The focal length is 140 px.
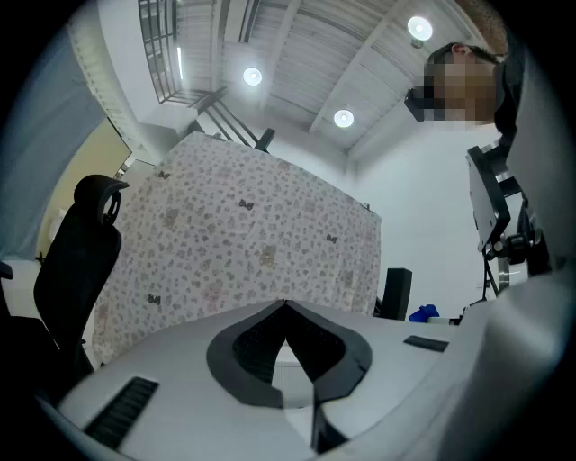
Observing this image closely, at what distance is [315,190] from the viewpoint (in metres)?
0.909

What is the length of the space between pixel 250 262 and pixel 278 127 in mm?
3656

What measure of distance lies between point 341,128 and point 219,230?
4459 millimetres

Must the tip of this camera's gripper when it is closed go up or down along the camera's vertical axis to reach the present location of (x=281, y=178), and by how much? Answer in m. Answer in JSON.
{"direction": "up", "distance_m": 0.371}

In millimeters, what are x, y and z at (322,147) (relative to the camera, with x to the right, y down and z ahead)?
(982, -2283, 3433)

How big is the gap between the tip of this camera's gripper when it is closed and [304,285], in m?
0.704

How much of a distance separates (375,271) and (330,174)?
2919 millimetres

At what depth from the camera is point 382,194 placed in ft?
7.593

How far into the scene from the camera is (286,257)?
2.467 ft

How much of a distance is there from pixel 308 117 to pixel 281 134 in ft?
3.854

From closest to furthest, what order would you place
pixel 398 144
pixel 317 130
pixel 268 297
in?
pixel 268 297
pixel 398 144
pixel 317 130

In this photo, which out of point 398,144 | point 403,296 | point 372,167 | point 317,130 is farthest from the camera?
point 317,130

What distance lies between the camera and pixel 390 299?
844 mm

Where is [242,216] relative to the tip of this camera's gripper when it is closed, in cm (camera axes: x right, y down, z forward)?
(-25.6, -11.8, 61.3)

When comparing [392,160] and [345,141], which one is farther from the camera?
[345,141]

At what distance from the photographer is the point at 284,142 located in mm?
2991

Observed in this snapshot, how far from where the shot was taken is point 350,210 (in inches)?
38.94

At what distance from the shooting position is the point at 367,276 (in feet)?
3.022

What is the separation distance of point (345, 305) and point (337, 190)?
831mm

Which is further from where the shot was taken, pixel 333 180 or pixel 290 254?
pixel 333 180

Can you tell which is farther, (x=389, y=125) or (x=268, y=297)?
(x=389, y=125)

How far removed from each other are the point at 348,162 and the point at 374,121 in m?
1.415

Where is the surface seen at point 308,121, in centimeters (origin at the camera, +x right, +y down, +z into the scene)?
(60.6, -316.6, 338.0)

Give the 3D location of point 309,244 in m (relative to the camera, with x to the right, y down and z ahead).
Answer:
(0.130, 0.099, 0.812)

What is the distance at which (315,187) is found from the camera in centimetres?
91.3

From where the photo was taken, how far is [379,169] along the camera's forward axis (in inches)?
101.77

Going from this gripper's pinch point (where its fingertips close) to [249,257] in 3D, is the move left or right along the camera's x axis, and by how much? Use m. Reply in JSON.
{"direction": "left", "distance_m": 0.208}
